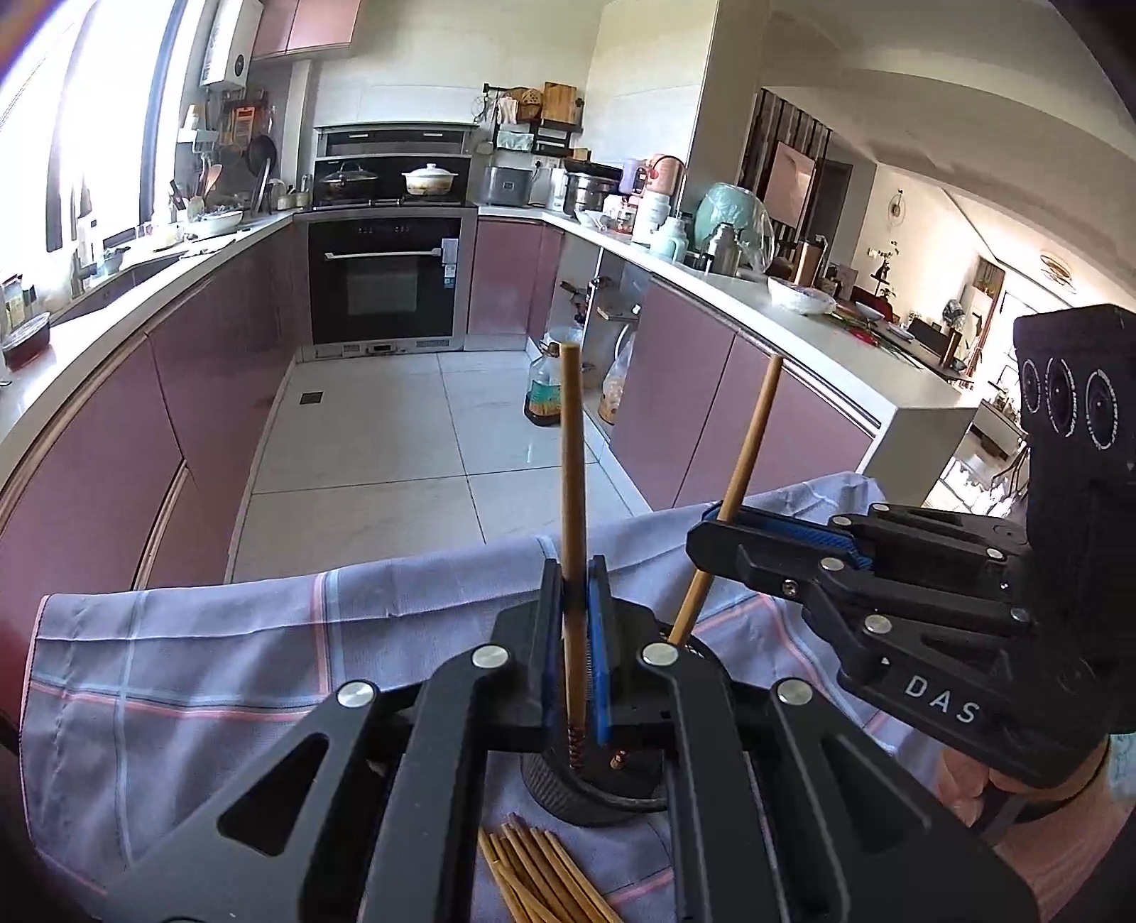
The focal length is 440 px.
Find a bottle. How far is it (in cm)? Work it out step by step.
Pixel: (542, 398)
Endpoints: (542, 343), (542, 426)
Size in the image = 426 - 343 = 83 px
True size ~ 34.7 cm
Distance from the camera = focal length * true size / size in the image = 440 * 34.7 / 83 = 184.0 cm
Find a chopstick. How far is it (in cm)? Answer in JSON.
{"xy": [739, 488], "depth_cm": 14.5}
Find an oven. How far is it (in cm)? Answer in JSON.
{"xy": [388, 273], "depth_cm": 187.4}
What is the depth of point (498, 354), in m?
2.32
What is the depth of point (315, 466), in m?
1.39
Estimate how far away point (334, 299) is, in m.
1.84
